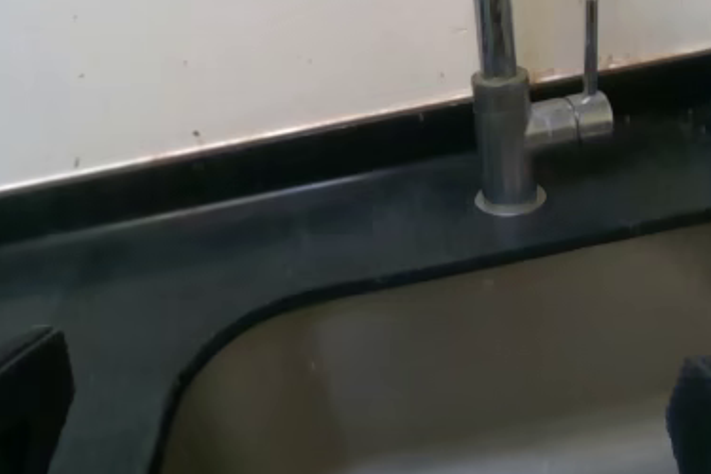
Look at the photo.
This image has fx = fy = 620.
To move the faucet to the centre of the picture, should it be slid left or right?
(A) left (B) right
(A) left
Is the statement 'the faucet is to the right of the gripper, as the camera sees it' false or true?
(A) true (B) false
(A) true
